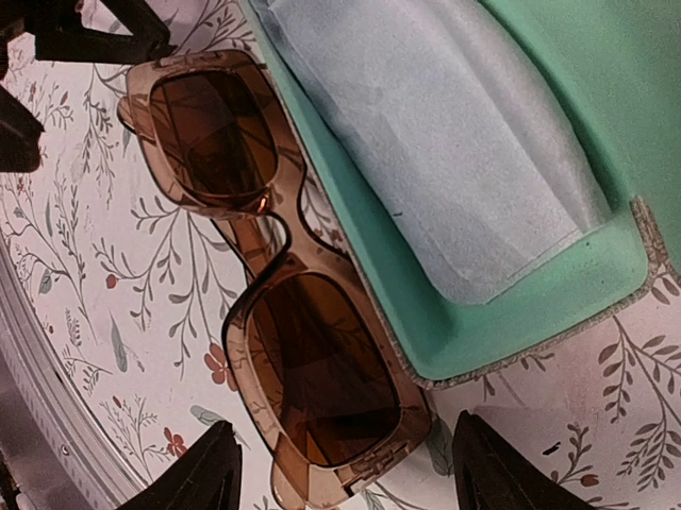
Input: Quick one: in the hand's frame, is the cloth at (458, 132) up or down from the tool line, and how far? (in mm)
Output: To bring the jaws onto the cloth at (458, 132) vertically in the wrist view, the gripper should travel 78 millimetres up.
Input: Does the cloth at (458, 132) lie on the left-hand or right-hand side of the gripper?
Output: With respect to the fingers, the cloth at (458, 132) is located on the right.
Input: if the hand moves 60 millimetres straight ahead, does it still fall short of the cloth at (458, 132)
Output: No.
